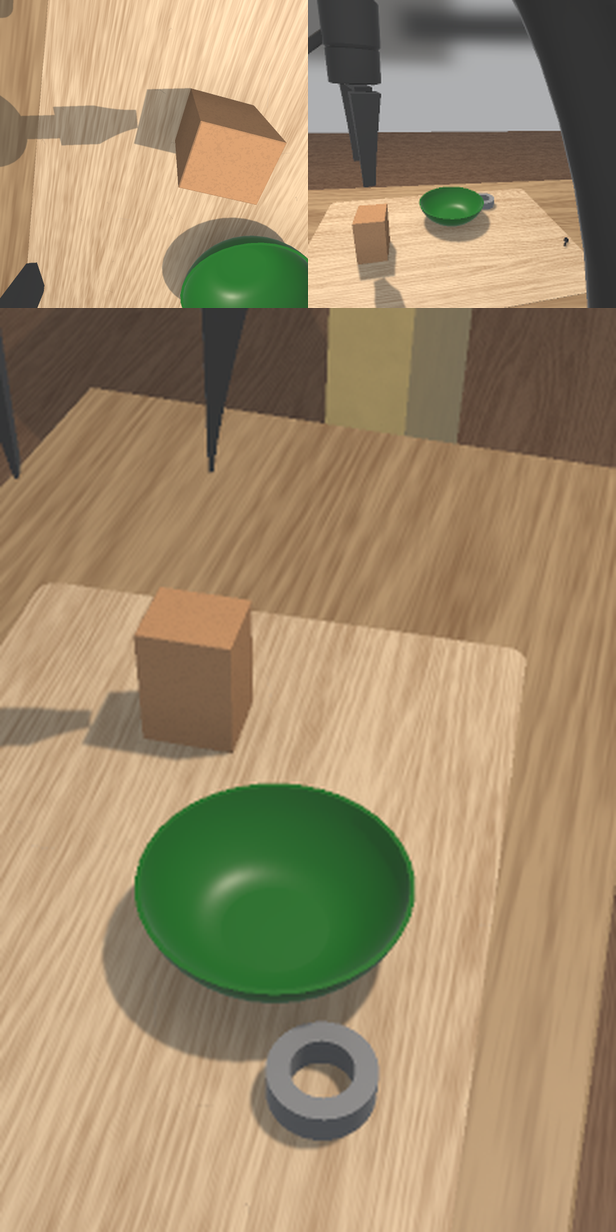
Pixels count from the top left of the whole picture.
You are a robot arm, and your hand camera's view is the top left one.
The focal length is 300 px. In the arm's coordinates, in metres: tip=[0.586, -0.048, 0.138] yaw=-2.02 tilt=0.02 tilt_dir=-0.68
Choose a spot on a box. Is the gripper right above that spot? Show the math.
Box: pixel (225, 148)
Where the gripper would land: (169, 115)
Error right in the picture ≈ 0.036 m
Error up in the picture ≈ 0.005 m (measured in the arm's xy plane; from this camera angle, the point appears below the landing spot)
Picture right, in the arm's axes = (cos(yaw), sin(yaw)) = (cos(-2.02), sin(-2.02)) = (-0.434, -0.901)
Picture up, in the arm's axes = (-sin(yaw), cos(yaw)) = (0.901, -0.434)
Move = error right × picture right + error up × picture up = 0.036 × (-0.434, -0.901) + 0.005 × (0.901, -0.434) = (-0.011, -0.035) m
Target = tip + move = (0.586, -0.048) + (-0.011, -0.035) = (0.575, -0.083) m
Length of the move = √((-0.011)² + (-0.035)²) = 0.037 m
Lined up (within 0.02 m)? 0.037 ≥ 0.02, so no
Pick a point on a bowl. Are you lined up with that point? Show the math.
Bowl: pixel (249, 276)
Where the gripper would land: (169, 115)
Error right in the picture ≈ 0.090 m
Error up in the picture ≈ -0.207 m
Picture right, in the arm's axes = (cos(yaw), sin(yaw)) = (cos(-2.02), sin(-2.02)) = (-0.434, -0.901)
Picture up, in the arm's axes = (-sin(yaw), cos(yaw)) = (0.901, -0.434)
Move = error right × picture right + error up × picture up = 0.090 × (-0.434, -0.901) + (-0.207) × (0.901, -0.434) = (-0.226, 0.009) m
Target = tip + move = (0.586, -0.048) + (-0.226, 0.009) = (0.360, -0.039) m
Length of the move = √((-0.226)² + 0.009²) = 0.226 m
Lined up (within 0.02 m)? 0.226 ≥ 0.02, so no
